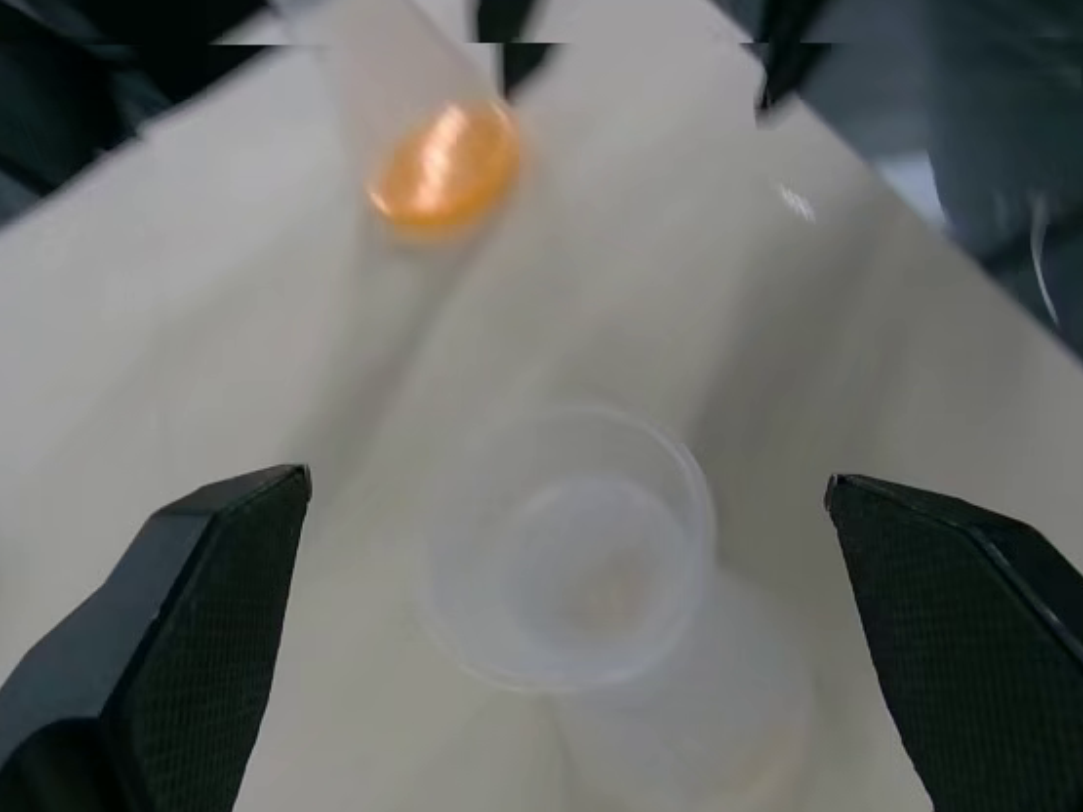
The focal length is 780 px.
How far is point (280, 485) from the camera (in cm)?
9.1
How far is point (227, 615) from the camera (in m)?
0.073
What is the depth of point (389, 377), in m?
0.430
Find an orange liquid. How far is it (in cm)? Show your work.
Pixel: (451, 168)
Edges: (384, 216), (514, 126)
Size in pixels = √((514 - 384)² + (216 - 126)²) = 158 px
True size ≈ 9.7 cm
Depth = focal length × true size / size in pixels = 780 × 9.7 / 158 = 47.9 cm
